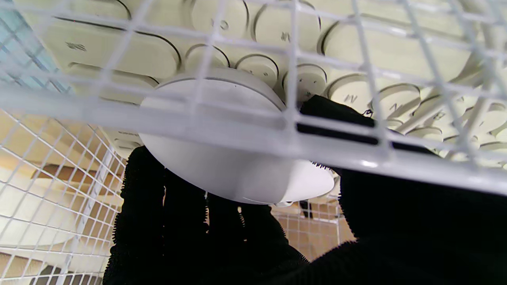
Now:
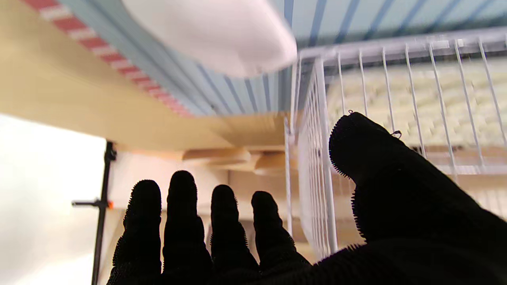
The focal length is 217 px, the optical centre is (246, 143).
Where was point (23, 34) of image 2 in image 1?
out of view
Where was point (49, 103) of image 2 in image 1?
out of view
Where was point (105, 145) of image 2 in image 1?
out of view
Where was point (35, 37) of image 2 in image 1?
out of view
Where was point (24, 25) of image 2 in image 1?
out of view
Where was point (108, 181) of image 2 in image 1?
out of view
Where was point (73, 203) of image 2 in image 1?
out of view
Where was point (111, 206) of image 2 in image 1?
out of view
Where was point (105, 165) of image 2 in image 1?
out of view
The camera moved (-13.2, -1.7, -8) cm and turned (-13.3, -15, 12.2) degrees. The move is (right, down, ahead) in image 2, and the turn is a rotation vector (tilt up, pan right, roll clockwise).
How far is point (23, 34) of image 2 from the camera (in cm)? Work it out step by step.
Match in image 1: out of view, so can't triangulate
Depth by eye ~ 14.6 cm
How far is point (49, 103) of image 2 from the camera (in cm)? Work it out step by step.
Match in image 1: out of view, so can't triangulate
Depth by eye ~ 27.1 cm
